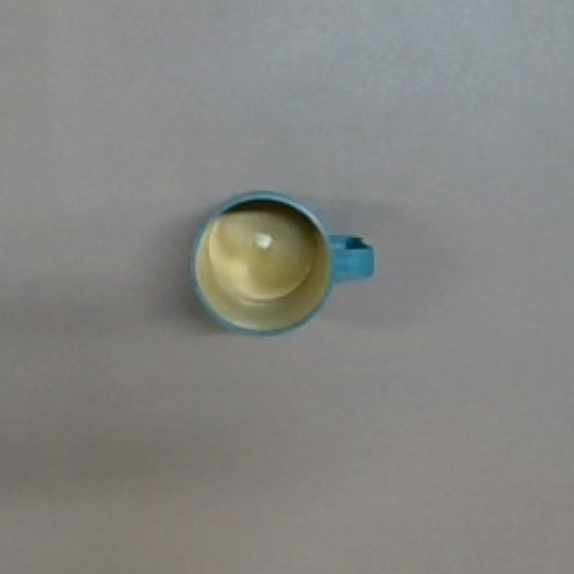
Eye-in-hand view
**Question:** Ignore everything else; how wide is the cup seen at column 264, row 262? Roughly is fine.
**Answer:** ~92 mm.

